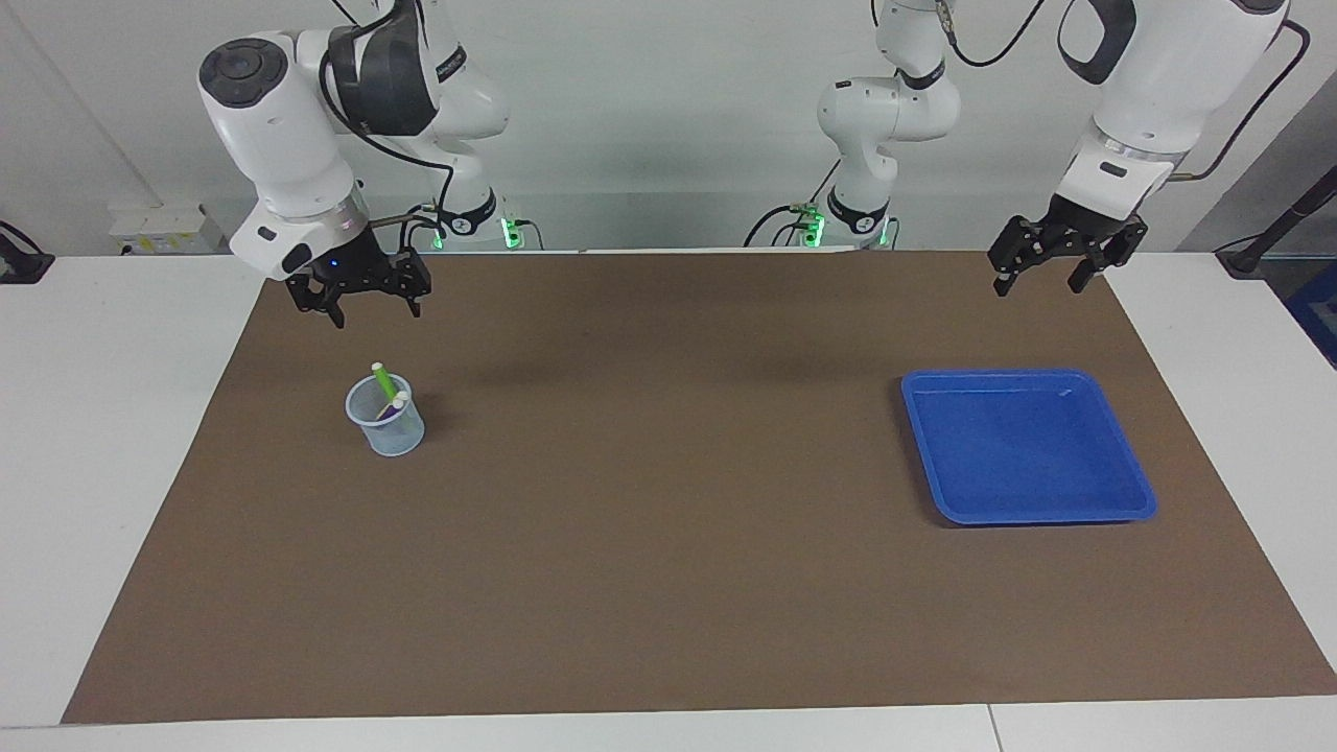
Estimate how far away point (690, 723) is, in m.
0.78
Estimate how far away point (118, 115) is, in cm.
161.8
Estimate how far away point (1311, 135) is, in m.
2.11
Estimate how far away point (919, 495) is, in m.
0.95
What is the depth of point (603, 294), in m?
1.18
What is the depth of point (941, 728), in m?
0.78
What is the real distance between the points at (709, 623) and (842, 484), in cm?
29.1
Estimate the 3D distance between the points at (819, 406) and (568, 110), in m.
1.10
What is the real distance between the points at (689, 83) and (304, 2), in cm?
89.5
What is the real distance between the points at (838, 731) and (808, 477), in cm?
34.0
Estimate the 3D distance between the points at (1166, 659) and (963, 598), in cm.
25.8
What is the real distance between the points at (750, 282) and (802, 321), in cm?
12.8
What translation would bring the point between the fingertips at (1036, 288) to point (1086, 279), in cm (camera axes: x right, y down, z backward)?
4.4, -0.7, 2.4
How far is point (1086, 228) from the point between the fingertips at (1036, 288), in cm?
12.9
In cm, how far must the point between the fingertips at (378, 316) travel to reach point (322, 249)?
18.6
